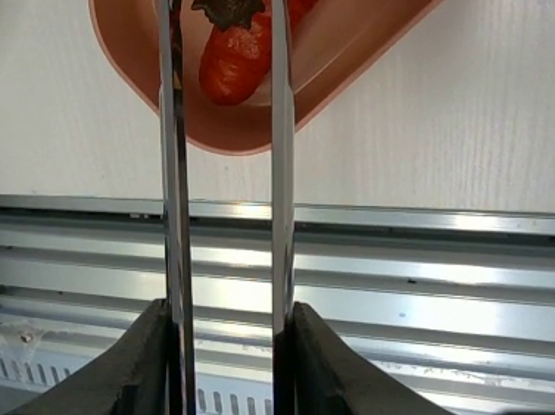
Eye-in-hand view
If you measured straight from the metal rail located at [426, 265] to the pink lunch box located at [205, 144] with a ruler, what would you get (cm)? Round it. Leave out the unit.
12
Which is the more faraway one, the metal rail located at [426, 265] or pixel [548, 22]?
metal rail located at [426, 265]
Kindly provide the distance between pixel [539, 165] and pixel [215, 93]. [cm] Round it. Leave out the unit.
14
depth from camera for the pink lunch box located at [205, 144]
[cm] Round it. Leave out the unit.
23
